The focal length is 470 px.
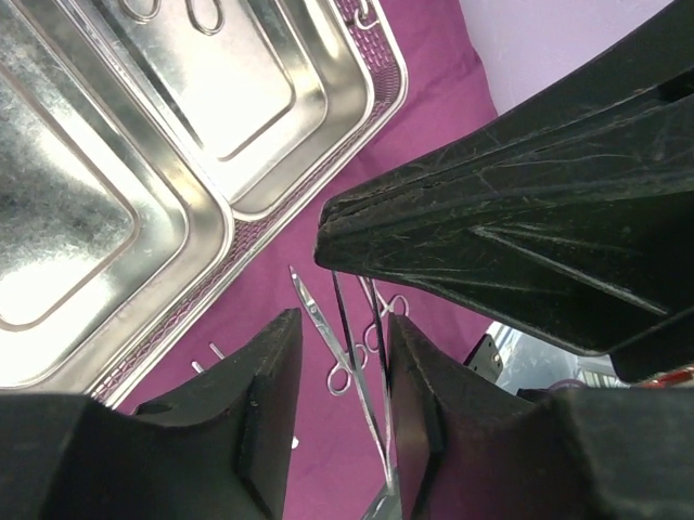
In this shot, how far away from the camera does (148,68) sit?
0.29 meters

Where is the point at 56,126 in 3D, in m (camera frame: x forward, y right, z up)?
(0.254, -0.158, 0.073)

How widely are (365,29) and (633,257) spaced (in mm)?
289

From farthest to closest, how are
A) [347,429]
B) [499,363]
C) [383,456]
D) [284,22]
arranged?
[499,363]
[383,456]
[347,429]
[284,22]

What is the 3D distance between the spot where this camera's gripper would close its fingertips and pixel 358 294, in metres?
0.28

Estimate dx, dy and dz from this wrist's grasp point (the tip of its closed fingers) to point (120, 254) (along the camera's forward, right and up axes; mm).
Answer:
(134, -135, 22)

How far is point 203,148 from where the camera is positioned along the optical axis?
1.040 ft

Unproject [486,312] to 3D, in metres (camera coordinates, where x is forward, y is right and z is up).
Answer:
(0.118, 0.035, -0.013)

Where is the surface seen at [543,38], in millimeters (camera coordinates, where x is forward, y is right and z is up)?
(524, 222, 250)

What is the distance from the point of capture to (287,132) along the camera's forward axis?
361 millimetres

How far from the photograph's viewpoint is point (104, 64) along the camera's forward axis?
0.23m

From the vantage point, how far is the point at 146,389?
0.997ft

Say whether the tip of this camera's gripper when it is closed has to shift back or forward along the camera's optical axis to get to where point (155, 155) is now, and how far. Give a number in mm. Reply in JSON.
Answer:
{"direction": "forward", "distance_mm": 135}

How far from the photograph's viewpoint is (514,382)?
25.50 inches

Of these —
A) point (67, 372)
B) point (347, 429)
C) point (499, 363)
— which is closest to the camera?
point (67, 372)

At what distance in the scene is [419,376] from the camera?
0.292ft

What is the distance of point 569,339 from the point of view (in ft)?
0.39

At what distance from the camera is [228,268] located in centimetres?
27.2

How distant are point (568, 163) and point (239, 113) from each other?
0.940 feet

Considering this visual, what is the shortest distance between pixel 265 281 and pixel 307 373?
93mm

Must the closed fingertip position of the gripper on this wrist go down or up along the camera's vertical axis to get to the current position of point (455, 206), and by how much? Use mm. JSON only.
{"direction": "up", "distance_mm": 30}

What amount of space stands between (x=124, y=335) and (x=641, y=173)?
268 mm

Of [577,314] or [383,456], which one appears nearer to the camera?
[577,314]

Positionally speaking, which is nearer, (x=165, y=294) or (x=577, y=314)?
(x=577, y=314)

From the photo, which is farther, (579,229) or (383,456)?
(383,456)

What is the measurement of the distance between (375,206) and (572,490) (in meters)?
0.08

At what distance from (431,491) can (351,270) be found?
55 millimetres
